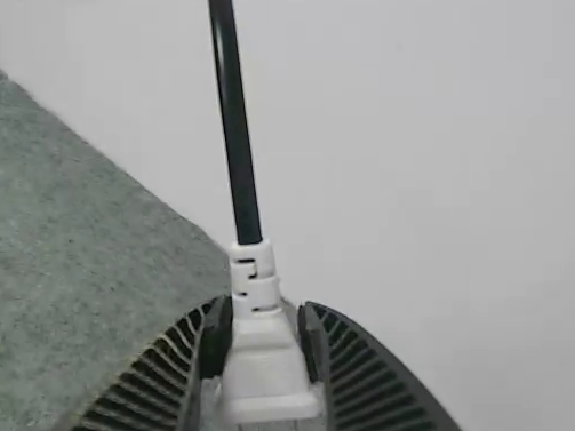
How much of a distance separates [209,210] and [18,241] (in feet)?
0.638

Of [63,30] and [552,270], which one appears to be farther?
[63,30]

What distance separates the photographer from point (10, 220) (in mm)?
502

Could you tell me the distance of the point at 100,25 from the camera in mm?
595

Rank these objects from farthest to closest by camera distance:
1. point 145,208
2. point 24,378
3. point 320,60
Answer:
point 145,208
point 320,60
point 24,378

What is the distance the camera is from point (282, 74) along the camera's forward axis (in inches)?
19.69

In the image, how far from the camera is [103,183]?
1.941ft

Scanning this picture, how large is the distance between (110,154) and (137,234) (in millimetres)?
150

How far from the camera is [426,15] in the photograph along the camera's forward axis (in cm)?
42.1

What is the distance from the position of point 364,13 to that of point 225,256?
29.3 centimetres

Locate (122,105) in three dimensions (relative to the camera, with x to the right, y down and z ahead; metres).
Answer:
(-0.194, -0.129, 0.611)

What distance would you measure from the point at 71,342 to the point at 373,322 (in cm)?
28.5

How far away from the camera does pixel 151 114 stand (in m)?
0.594

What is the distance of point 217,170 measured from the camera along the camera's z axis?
0.572 m

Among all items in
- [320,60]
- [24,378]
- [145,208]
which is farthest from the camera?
[145,208]

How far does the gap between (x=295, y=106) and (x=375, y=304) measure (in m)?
0.215

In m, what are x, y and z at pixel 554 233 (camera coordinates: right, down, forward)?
(0.219, 0.015, 0.420)

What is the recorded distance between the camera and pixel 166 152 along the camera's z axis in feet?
1.971

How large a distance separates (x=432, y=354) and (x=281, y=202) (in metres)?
0.215

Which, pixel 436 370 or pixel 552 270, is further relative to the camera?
pixel 436 370

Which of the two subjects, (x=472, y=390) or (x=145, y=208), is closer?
(x=472, y=390)

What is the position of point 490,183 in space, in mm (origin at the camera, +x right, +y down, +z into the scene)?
(172, -27, 434)

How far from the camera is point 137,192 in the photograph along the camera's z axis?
603 mm
